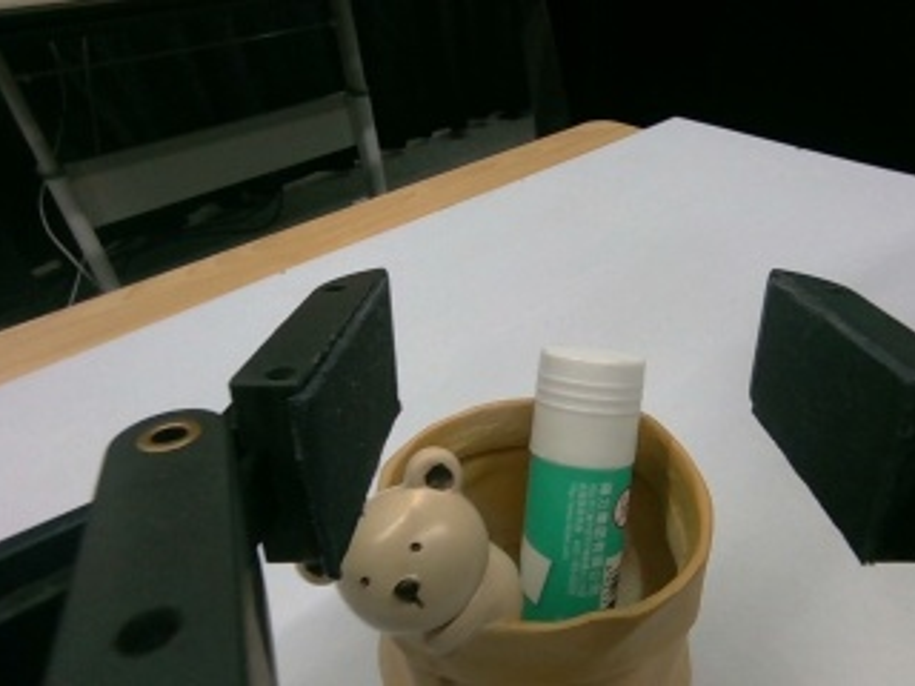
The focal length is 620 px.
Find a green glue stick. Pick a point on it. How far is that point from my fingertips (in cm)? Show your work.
Where the fingertips would meet: pixel (559, 316), depth ≈ 10.8 cm
Green glue stick: pixel (587, 378), depth ≈ 14.1 cm
Forward = object depth - fingertip depth = 14.1 - 10.8 = 3.3 cm
Right of the fingertips ≈ 0.8 cm
Down from the fingertips ≈ 1.2 cm
Total distance = sqrt(forward^2 + right^2 + down^2) = sqrt(3.3^2 + 0.8^2 + 1.2^2) = 3.6 cm
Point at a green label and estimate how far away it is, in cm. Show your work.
Pixel: (576, 510)
Edge pixels: (523, 536), (623, 545)
Apparent size = sqrt((623 - 523)^2 + (545 - 536)^2) = 100 px
Actual size ≈ 2.4 cm
Distance = focal length * actual size / apparent size = 620 * 2.4 / 100 = 14.9 cm
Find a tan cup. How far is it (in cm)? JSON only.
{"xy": [619, 647], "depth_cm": 12.4}
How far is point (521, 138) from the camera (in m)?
2.383
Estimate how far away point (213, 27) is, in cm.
170.0
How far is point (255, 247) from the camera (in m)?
0.457
